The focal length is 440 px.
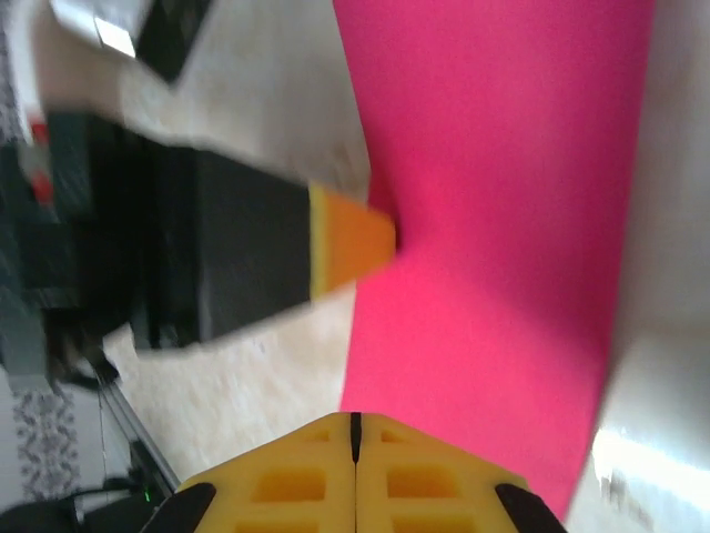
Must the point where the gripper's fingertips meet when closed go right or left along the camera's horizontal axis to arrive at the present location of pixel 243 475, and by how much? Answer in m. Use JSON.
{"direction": "left", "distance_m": 0.018}

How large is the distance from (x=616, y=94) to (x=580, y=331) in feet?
0.187

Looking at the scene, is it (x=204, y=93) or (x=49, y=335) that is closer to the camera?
(x=49, y=335)

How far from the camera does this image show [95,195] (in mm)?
100

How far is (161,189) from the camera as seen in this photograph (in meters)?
0.124

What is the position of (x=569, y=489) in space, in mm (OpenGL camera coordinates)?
(58, -59, -117)

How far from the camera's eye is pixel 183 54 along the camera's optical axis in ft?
0.492

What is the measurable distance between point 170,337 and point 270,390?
4.71 inches

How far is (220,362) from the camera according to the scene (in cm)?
29.0

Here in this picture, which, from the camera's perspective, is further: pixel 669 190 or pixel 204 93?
pixel 204 93

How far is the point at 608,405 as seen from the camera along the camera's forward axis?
10.8cm

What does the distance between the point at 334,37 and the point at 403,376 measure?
134mm

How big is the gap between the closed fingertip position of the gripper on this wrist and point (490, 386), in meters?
0.057

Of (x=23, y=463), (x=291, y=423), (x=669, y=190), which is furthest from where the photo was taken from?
(x=23, y=463)

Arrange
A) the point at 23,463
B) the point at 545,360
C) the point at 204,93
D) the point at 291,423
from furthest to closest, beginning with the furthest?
the point at 23,463
the point at 204,93
the point at 291,423
the point at 545,360

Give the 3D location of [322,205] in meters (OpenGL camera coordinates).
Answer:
(-0.009, 0.019, -0.126)

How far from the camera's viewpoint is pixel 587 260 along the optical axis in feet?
0.354

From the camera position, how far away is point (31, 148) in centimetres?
9.8

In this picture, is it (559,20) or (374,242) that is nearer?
(559,20)

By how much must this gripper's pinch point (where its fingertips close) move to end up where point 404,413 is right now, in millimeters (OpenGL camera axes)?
(18, -18, -69)

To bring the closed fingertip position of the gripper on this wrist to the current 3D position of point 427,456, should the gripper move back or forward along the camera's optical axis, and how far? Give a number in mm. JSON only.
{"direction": "back", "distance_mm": 22}

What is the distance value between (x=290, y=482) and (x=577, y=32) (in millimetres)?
117

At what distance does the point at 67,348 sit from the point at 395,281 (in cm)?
10.1

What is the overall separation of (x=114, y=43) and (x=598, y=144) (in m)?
0.130

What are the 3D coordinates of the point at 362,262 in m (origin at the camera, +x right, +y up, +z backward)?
(0.002, 0.003, -0.140)

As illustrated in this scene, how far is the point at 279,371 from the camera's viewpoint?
0.231 meters

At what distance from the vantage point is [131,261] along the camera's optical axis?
12.2 cm
